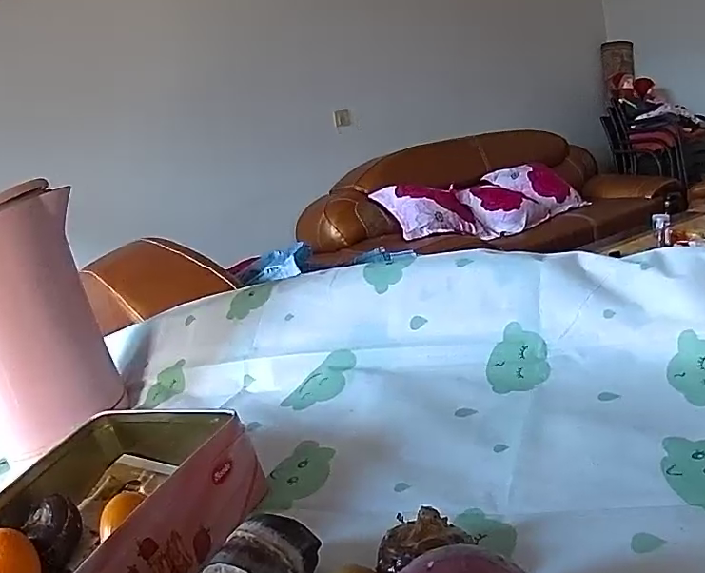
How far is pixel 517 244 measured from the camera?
8.188ft

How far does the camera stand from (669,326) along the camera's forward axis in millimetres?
339

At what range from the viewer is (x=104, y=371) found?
50.1cm

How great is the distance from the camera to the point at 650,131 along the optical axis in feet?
11.813

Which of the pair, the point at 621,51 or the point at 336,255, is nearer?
the point at 336,255

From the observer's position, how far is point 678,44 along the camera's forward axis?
3.686m

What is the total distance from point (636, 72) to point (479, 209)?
8.065ft

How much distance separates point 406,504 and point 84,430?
24.3 centimetres

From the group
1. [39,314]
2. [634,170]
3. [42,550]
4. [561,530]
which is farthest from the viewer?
[634,170]

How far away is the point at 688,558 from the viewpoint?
174 millimetres

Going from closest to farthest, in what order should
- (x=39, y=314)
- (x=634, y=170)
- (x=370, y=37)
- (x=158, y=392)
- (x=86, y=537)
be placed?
(x=86, y=537)
(x=39, y=314)
(x=158, y=392)
(x=370, y=37)
(x=634, y=170)

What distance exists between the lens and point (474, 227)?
2.613 m

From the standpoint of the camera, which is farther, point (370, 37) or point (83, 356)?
point (370, 37)

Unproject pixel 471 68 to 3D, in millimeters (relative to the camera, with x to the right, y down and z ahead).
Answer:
(660, -1423, 3528)

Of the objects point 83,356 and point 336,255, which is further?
point 336,255

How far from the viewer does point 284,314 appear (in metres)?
0.503

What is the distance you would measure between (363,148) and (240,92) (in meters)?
0.770

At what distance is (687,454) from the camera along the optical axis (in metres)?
0.236

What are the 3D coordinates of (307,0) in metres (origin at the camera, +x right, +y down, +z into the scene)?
(-0.336, -1.555, 2.914)

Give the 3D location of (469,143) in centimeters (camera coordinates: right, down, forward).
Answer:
(63.0, -84.6, 330.0)

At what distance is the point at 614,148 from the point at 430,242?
7.806ft

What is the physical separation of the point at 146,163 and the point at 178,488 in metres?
2.568

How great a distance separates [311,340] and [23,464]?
288mm
